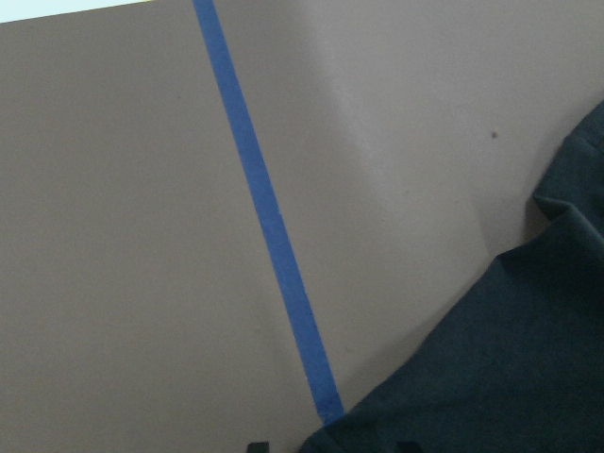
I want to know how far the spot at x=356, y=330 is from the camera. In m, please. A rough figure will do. 0.18 m
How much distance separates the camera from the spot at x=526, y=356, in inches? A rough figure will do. 7 in
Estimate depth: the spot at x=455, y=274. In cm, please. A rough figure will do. 19 cm
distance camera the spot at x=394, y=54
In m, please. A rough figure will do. 0.23 m
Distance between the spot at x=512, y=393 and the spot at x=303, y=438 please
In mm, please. 86 mm
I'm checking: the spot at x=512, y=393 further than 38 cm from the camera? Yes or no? no
